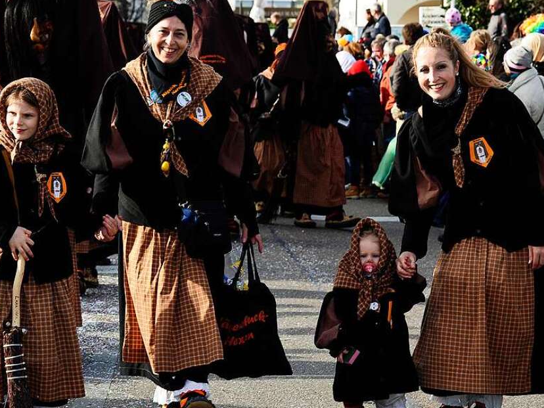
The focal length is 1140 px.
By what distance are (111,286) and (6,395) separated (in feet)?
12.3

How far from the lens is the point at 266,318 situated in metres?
5.17

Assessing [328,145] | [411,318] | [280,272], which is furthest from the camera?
[328,145]

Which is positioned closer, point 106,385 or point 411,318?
point 106,385

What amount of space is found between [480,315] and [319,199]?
6428 millimetres

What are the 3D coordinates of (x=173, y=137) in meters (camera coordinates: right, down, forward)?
(-0.43, -0.29, 4.97)

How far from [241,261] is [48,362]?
1.02 meters

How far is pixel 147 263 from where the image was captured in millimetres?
5011

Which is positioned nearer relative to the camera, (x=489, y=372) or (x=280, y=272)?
(x=489, y=372)

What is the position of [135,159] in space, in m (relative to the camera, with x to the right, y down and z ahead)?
(-0.60, -0.19, 4.98)

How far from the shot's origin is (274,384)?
239 inches

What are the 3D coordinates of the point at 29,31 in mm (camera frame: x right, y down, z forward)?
(-1225, -869, 5726)

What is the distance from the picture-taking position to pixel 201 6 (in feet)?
33.6

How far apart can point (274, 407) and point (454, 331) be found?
1.07 m

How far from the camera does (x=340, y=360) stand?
5015mm

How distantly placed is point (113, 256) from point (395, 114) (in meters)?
4.07

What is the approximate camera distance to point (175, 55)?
5020mm

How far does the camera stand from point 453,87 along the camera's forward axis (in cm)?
504

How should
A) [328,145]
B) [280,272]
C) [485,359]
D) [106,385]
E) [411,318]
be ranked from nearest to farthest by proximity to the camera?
[485,359], [106,385], [411,318], [280,272], [328,145]

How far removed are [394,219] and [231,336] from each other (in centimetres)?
734

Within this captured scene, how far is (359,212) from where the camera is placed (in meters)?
12.8

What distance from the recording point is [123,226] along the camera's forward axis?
5130mm
